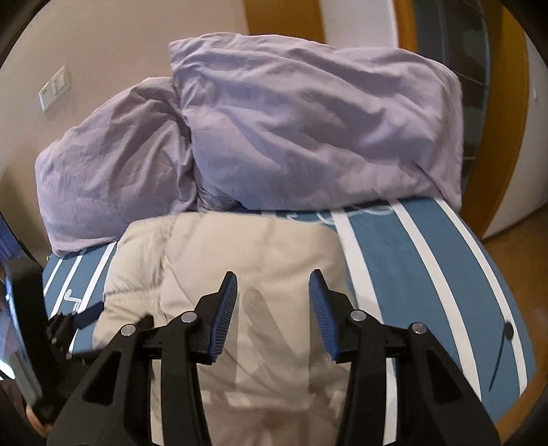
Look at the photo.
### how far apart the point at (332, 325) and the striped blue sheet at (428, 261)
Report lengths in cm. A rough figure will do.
30 centimeters

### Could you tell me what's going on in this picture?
Black gripper fingers reach toward a bundle of pale fabric on a bed with a striped blue sheet and grey pillows.

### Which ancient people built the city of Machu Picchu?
The Inca built Machu Picchu.

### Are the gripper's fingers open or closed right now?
The gripper is open, with its fingers spread apart.

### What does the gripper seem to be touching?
pale, wrinkled fabric

